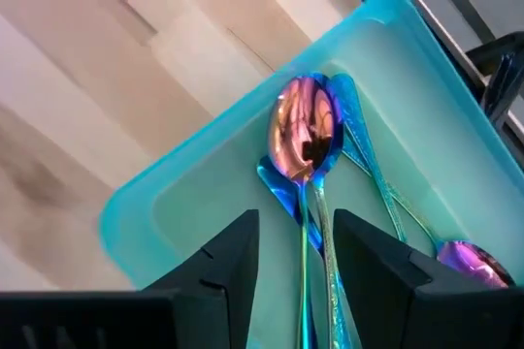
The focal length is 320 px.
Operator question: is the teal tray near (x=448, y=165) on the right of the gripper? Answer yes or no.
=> Yes
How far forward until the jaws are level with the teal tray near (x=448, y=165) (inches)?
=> 5.1 in
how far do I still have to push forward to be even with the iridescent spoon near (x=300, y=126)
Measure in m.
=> 0.089 m
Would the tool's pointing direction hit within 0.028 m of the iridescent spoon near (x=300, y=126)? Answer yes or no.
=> Yes
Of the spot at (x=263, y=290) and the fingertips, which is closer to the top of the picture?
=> The fingertips
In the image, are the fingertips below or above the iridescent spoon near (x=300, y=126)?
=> Below
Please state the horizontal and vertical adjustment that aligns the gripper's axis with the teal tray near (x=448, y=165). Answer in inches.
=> Right: 4.8 in; down: 0.8 in
